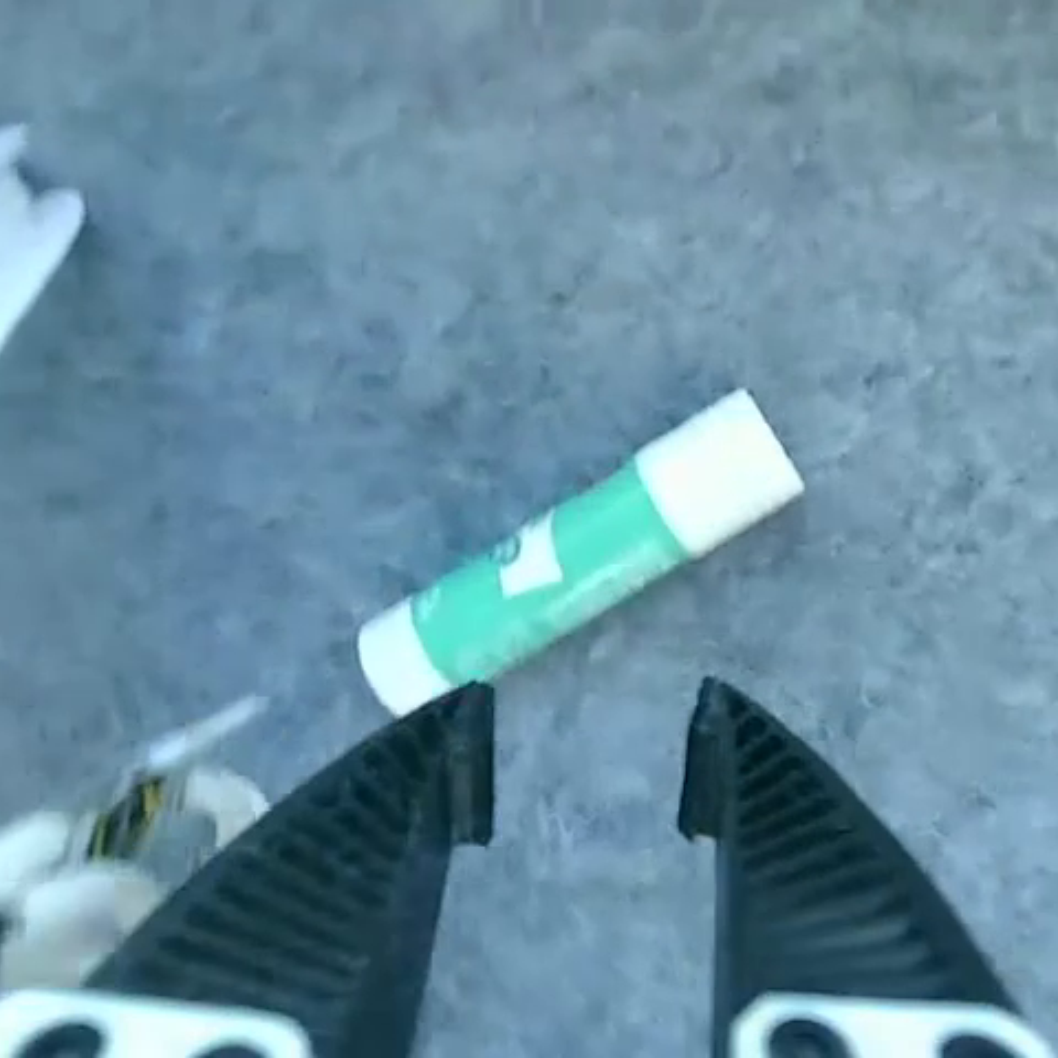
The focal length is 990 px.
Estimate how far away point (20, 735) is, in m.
0.212
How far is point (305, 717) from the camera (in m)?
0.199
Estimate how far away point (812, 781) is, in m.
0.108
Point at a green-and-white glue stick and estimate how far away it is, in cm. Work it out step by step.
Pixel: (717, 474)
Endpoints: (376, 689), (775, 437)
Apparent size = √((775 - 376)² + (689 - 437)²) = 472 px
True size ≈ 8.2 cm
Distance = focal length × true size / apparent size = 990 × 8.2 / 472 = 17.2 cm
